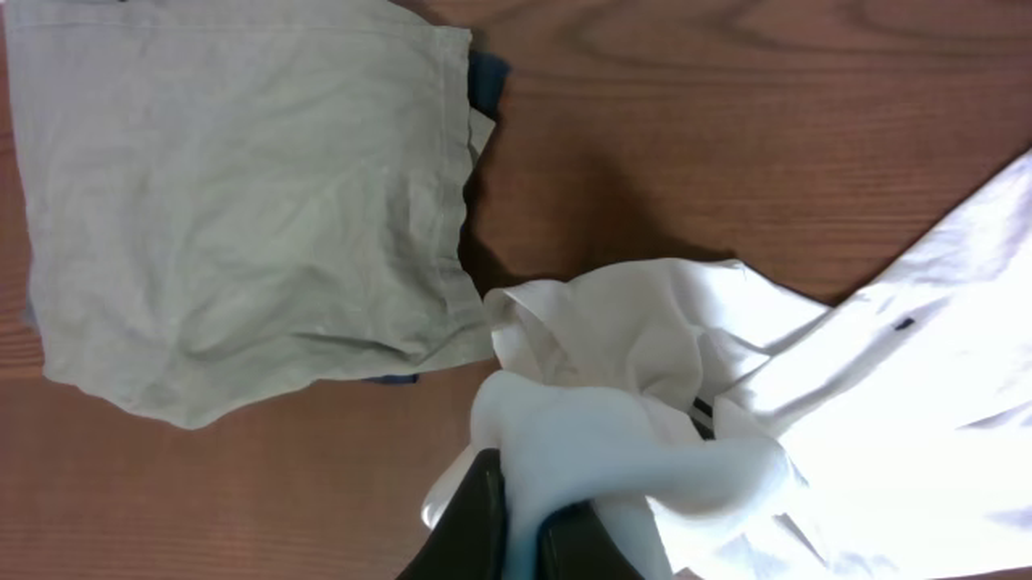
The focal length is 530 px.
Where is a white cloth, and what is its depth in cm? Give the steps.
Location: (249, 131)
Edge pixels: (27, 214), (463, 210)
Span in the image = √((463 − 27)² + (214 − 210)²) = 436 px
Real span ≈ 27.1 cm
Distance from the camera = focal length × real span / span in the image = 530 × 27.1 / 436 = 32.9 cm
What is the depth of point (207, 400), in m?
0.293
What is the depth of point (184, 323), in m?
0.311
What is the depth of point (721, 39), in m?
0.384
